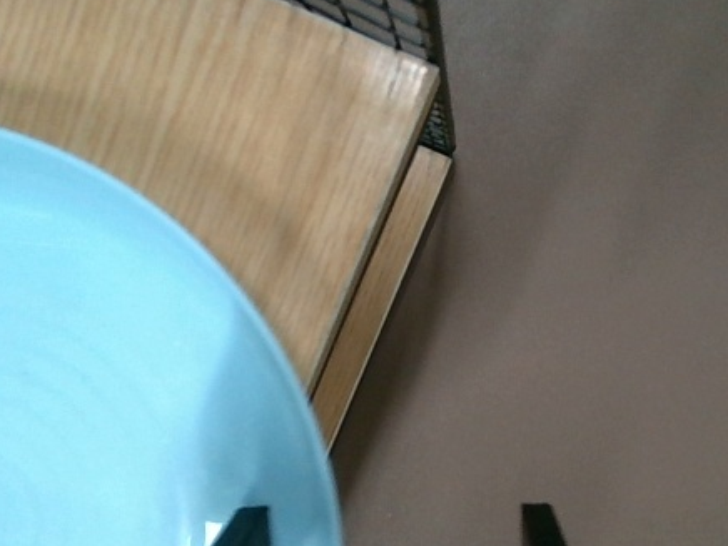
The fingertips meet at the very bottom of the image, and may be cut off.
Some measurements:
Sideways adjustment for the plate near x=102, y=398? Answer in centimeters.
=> For the plate near x=102, y=398: 6.5 cm to the left.
